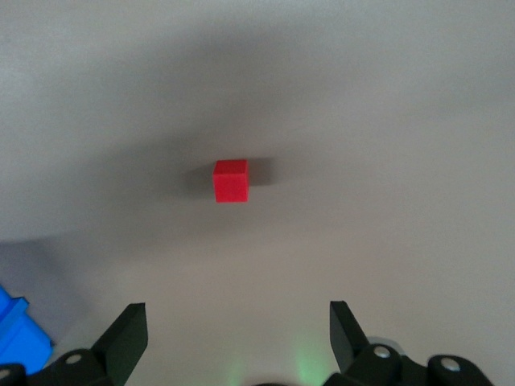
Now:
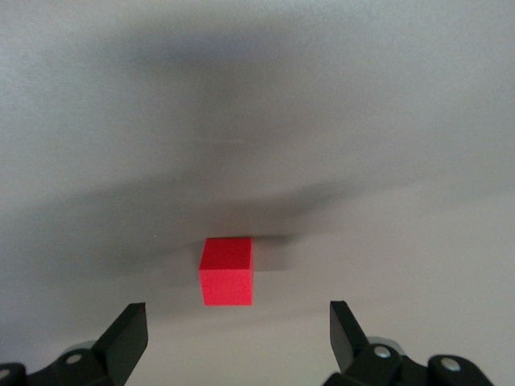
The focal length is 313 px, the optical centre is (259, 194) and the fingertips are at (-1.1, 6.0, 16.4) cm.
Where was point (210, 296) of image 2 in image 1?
[219, 195]
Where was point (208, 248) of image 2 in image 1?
[218, 165]
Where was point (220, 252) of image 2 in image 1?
[226, 166]
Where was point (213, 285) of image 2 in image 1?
[221, 187]
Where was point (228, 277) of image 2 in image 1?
[231, 180]
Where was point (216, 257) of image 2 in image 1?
[223, 169]
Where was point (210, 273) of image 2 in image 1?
[219, 177]
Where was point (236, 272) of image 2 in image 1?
[237, 176]
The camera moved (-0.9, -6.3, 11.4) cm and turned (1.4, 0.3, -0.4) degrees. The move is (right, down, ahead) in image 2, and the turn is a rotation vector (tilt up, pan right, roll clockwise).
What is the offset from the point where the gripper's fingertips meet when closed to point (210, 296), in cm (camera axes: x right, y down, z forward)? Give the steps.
Same point in image 1: (219, 195)
Lens distortion: small
Corrected for the turn = (219, 195) rotated by (-1.4, -0.3, 0.4) degrees = (217, 202)
Parallax in y = 202 − 296 = -94 px
Pixels from centre = 202 − 194 = 8 px
Depth = (focal length × move down − pixels from centre × move ahead) / parallax = (313 × (-6.3) − 8 × 11.4) / (-94) = (-1971.9 − 91.2) / (-94) = -2063.1 / (-94) = 21.9 cm
Right of the camera = (x − centre x) × depth / focal length = (210 − 259) × 21.9 / 313 = -3.4 cm
Down from the camera = (y − centre y) × depth / focal length = (296 − 194) × 21.9 / 313 = 7.1 cm
From the fingertips = (right, down, depth) − fingertips = (-3.4, 7.1, 21.9) − (-1.1, 6.0, 16.4) = (-2.3, 1.1, 5.5) cm
If I closed now, would that point be between the fingertips? no
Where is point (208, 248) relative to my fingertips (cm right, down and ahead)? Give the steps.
Same point in image 1: (218, 165)
Lens distortion: small
Corrected for the turn = (218, 165) rotated by (-1.4, -0.3, 0.4) degrees = (217, 172)
Parallax in y = 172 − 248 = -76 px
Pixels from centre = 172 − 194 = -22 px
Depth = (focal length × move down − pixels from centre × move ahead) / parallax = (313 × (-6.3) − (-22) × 11.4) / (-76) = (-1971.9 − (-250.8)) / (-76) = -1721.1 / (-76) = 22.6 cm
Right of the camera = (x − centre x) × depth / focal length = (208 − 259) × 22.6 / 313 = -3.7 cm
Down from the camera = (y − centre y) × depth / focal length = (248 − 194) × 22.6 / 313 = 3.9 cm
From the fingertips = (right, down, depth) − fingertips = (-3.7, 3.9, 22.6) − (-1.1, 6.0, 16.4) = (-2.6, -2.1, 6.2) cm
If I closed now, would that point be between the fingertips? no
